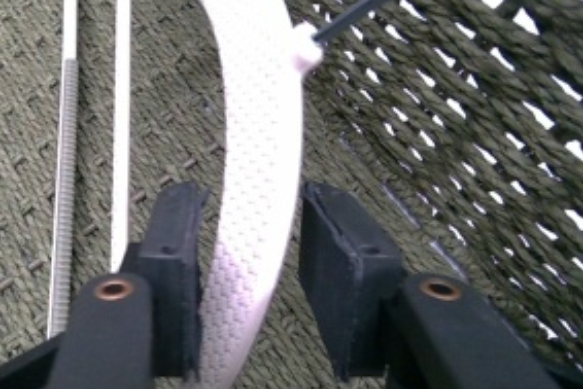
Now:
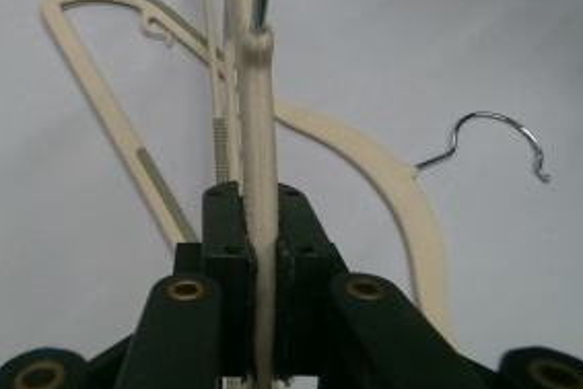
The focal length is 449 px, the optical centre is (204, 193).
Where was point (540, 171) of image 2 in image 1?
out of view
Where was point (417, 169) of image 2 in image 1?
out of view
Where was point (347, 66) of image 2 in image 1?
out of view
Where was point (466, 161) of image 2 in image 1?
out of view
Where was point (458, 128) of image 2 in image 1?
out of view
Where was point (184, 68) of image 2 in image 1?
out of view
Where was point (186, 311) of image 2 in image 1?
on the gripper
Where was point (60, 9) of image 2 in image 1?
out of view
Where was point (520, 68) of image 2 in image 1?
out of view
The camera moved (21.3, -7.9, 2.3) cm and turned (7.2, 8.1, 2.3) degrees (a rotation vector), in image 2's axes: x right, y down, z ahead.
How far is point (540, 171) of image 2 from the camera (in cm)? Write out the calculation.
Same point in image 1: out of view, so can't triangulate
Depth by eye ≈ 23.4 cm
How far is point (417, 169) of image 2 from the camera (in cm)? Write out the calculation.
Same point in image 1: out of view, so can't triangulate
Depth by eye ≈ 23.3 cm
